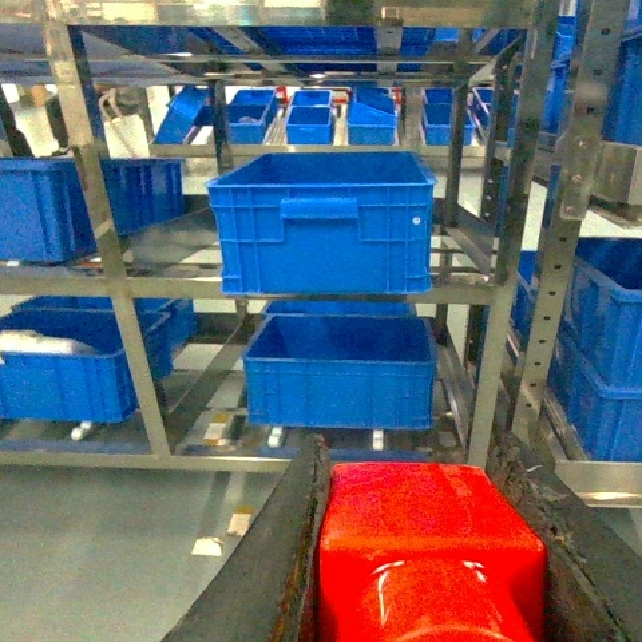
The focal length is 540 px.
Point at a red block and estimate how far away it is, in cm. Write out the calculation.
Pixel: (430, 558)
Endpoints: (320, 552), (545, 552)
Apparent span = 545 - 320 = 225 px
Actual span ≈ 3.0 cm
Depth = focal length × actual span / apparent span = 540 × 3.0 / 225 = 7.2 cm
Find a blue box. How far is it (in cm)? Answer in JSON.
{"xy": [34, 387], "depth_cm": 119.3}
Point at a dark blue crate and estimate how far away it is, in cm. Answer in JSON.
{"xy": [626, 424], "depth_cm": 94.5}
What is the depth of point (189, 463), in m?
1.121
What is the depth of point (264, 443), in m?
1.531
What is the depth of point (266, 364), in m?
1.150
